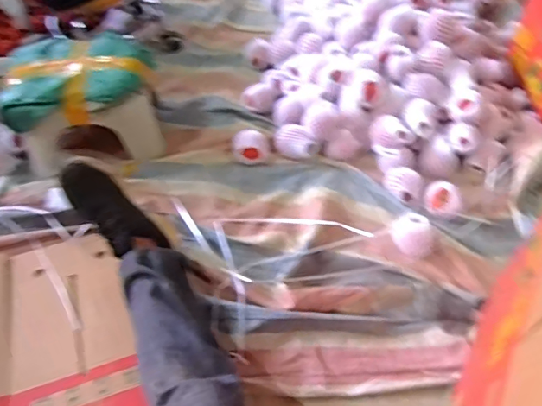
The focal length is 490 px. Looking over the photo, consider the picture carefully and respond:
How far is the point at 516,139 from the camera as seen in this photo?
1131 mm

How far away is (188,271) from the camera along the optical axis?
2.957 ft

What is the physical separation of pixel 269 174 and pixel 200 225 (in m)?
0.195

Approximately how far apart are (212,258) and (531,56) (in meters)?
0.884

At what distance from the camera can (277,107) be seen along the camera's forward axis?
4.043 feet

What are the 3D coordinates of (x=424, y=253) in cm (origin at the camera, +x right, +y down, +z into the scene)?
(30.5, 10.1, 96.8)

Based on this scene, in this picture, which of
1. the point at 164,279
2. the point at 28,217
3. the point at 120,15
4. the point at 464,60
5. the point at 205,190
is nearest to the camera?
the point at 164,279

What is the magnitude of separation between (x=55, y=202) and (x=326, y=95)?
2.122 ft

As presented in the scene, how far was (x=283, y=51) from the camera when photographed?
133.5 cm

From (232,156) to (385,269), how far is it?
0.420 meters

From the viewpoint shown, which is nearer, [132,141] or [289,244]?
[289,244]

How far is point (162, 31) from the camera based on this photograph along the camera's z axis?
4.504 feet

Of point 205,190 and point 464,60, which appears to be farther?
point 464,60

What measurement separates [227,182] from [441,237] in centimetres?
46.3

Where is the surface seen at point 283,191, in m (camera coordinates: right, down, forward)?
(0.028, -0.025, 1.059)

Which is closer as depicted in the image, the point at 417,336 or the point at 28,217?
the point at 417,336

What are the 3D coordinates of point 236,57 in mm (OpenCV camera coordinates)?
(-103, -435, 1459)

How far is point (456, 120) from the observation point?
111.4 centimetres

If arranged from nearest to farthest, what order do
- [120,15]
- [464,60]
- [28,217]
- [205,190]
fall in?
[28,217] → [205,190] → [464,60] → [120,15]

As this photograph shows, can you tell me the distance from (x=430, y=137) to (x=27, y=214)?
2.775 feet

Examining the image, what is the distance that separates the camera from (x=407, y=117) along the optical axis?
109.5cm

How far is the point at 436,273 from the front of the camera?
3.113 feet

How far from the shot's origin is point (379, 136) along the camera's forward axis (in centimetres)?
107.9
